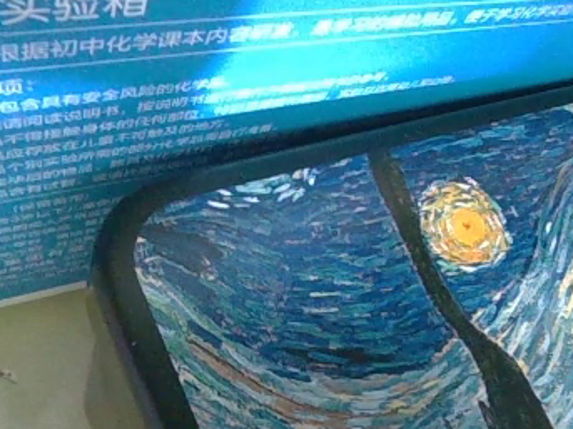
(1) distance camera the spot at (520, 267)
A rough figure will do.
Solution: Approx. 11 centimetres
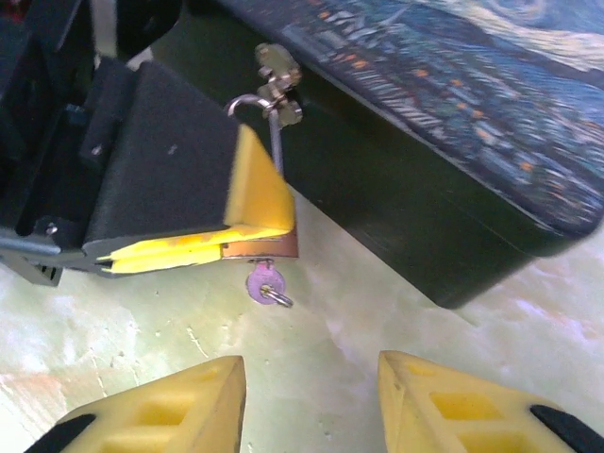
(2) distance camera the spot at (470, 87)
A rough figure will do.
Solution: Approx. 14 centimetres
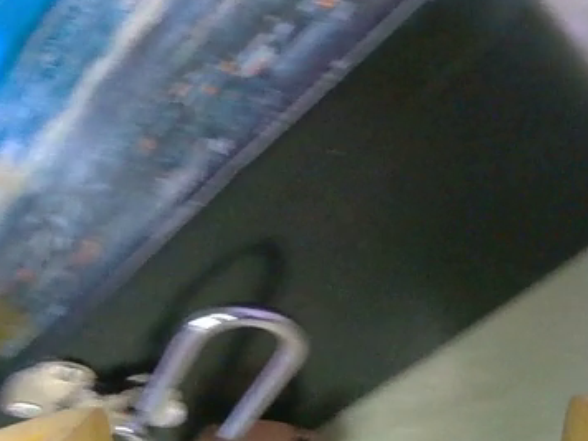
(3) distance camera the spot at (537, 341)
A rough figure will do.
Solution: Approx. 15 centimetres
